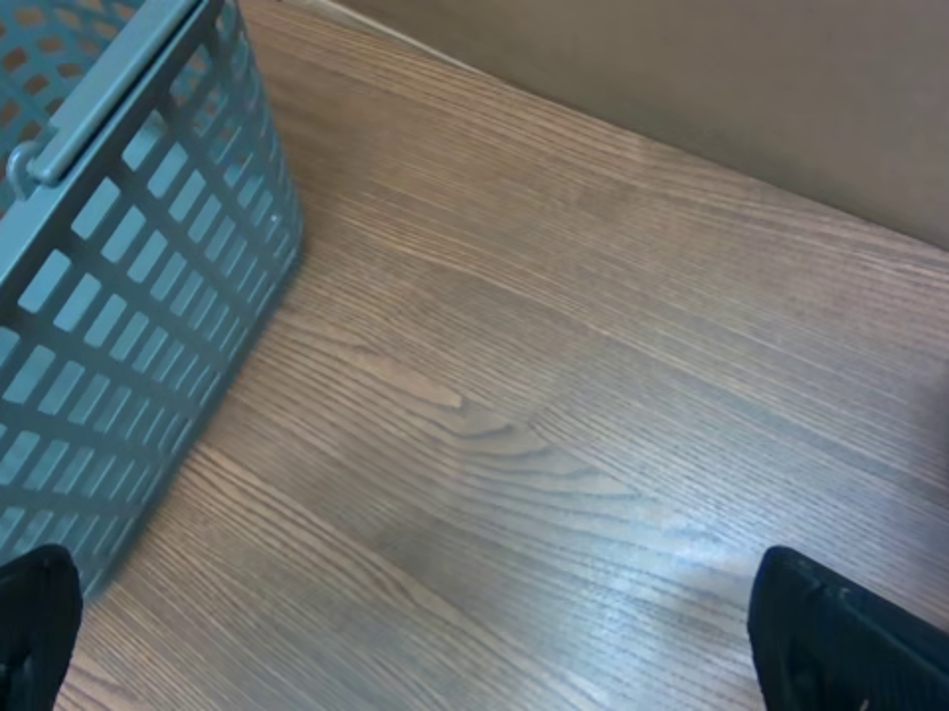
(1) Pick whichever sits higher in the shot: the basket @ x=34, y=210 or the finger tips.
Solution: the basket @ x=34, y=210
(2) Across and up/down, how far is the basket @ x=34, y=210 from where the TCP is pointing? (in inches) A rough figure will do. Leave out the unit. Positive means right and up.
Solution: (-5, 1)
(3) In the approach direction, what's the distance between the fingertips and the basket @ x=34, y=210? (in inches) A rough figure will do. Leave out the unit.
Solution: 6
